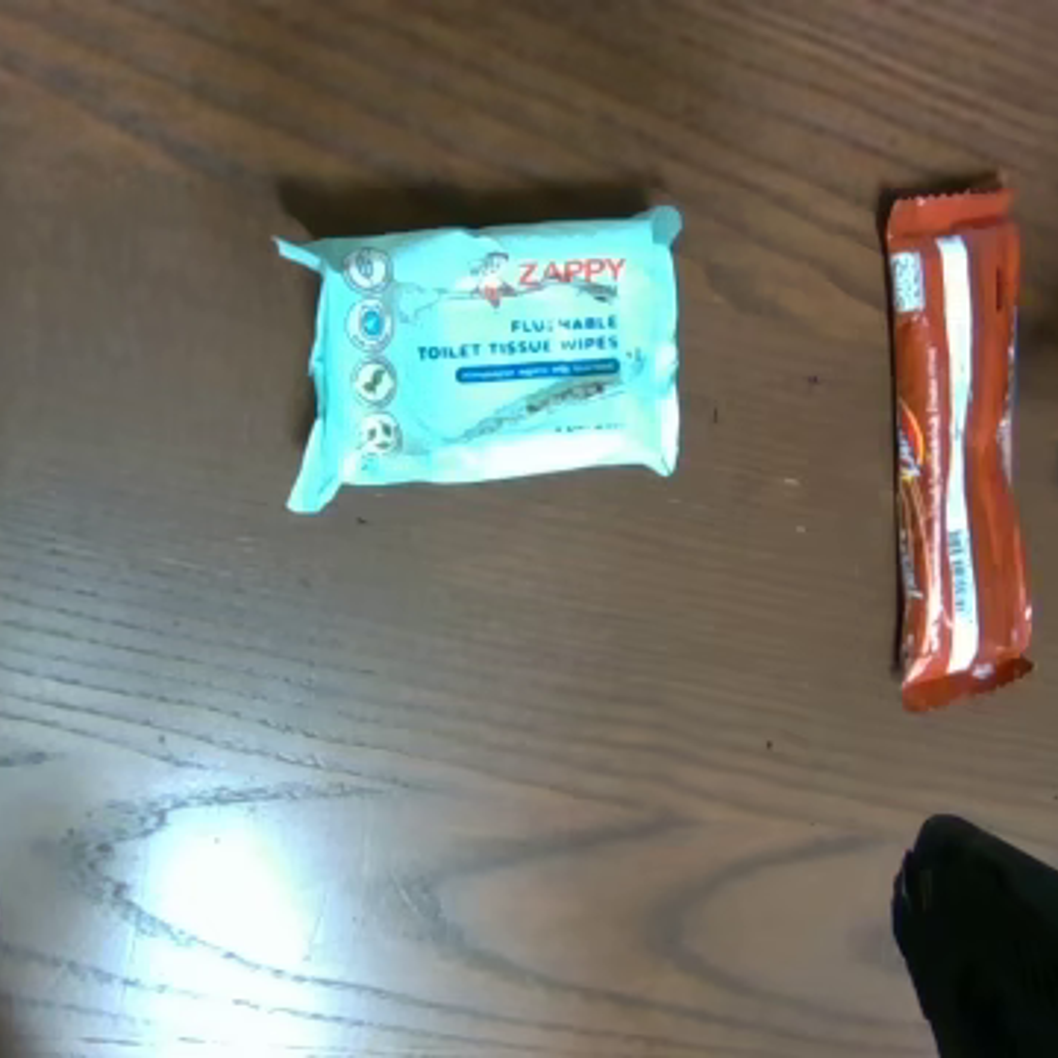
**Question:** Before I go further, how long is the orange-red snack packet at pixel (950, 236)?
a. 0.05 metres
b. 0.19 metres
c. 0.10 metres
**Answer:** b. 0.19 metres

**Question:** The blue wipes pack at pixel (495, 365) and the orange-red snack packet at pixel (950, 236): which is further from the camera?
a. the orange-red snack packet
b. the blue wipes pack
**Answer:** a. the orange-red snack packet

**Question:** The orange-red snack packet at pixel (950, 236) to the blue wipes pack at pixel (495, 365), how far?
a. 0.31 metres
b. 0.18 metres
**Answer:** b. 0.18 metres

